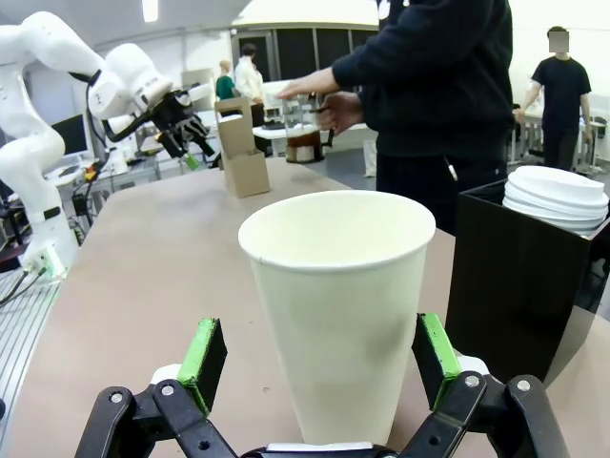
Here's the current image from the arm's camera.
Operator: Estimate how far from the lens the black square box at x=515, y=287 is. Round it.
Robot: It's roughly 8 inches from the lens.
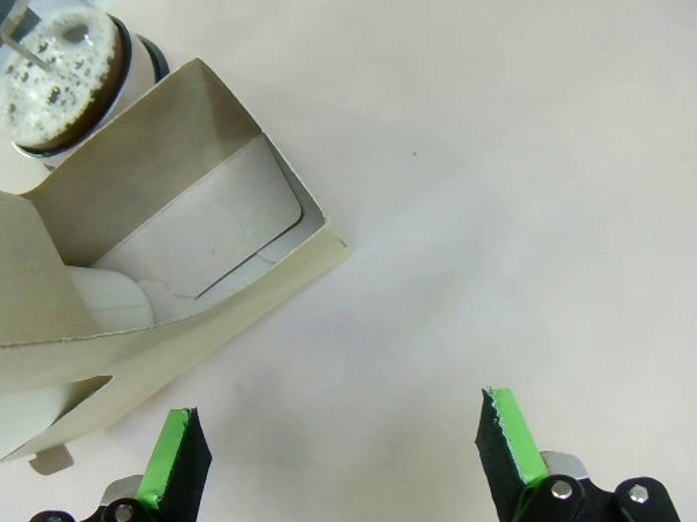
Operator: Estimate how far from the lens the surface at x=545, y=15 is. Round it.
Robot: It's roughly 10 inches from the lens.
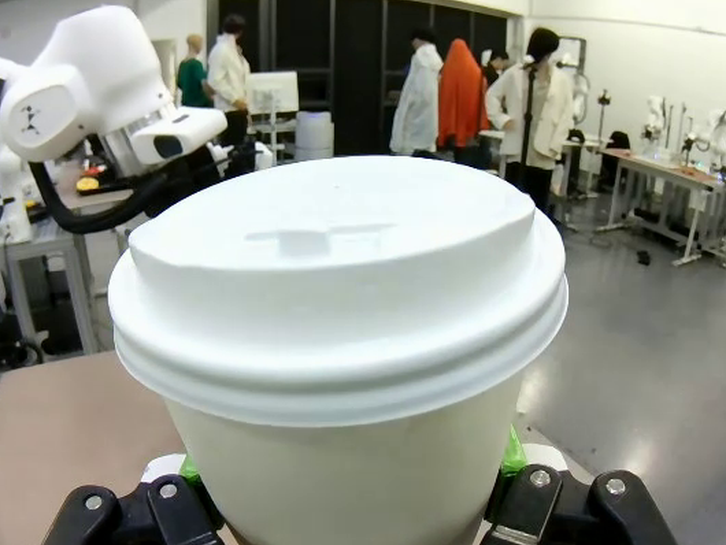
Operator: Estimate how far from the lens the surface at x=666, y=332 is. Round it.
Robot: It's roughly 109 inches from the lens.
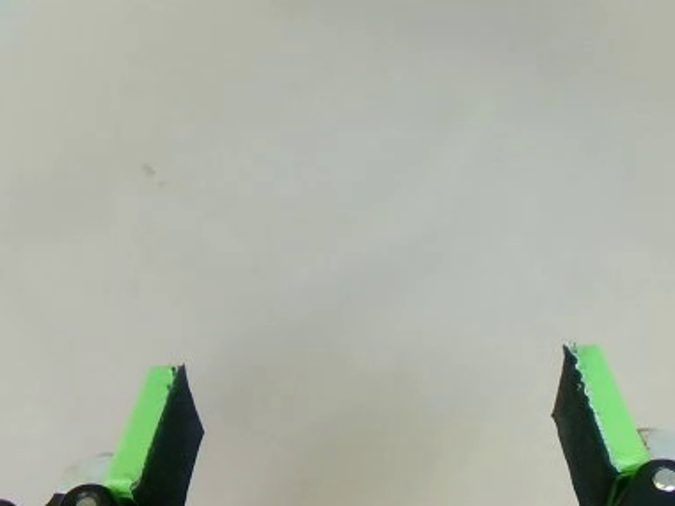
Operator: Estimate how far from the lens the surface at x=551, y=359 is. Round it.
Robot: It's roughly 15 inches from the lens.
